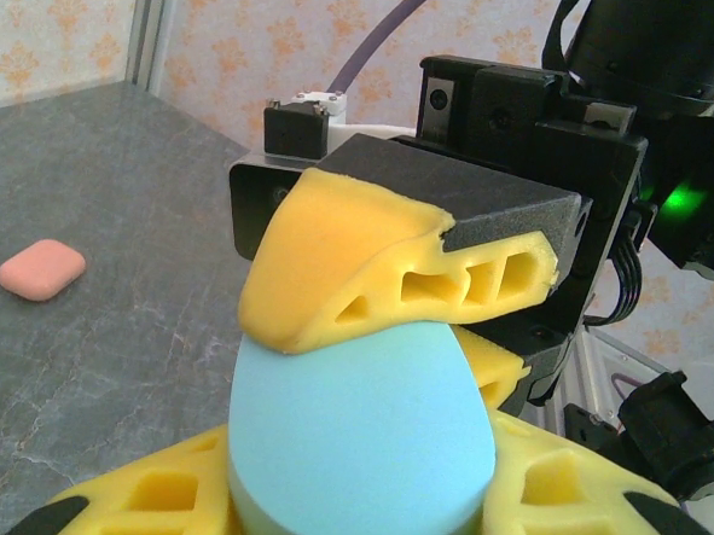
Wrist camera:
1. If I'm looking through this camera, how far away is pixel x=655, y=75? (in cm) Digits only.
15.6
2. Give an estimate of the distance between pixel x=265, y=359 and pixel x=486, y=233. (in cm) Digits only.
4.5
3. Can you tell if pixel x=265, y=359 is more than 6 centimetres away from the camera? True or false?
True.
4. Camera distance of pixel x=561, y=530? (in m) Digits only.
0.056
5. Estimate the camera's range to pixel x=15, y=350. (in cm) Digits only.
33.3
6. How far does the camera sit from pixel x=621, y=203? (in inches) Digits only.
4.3
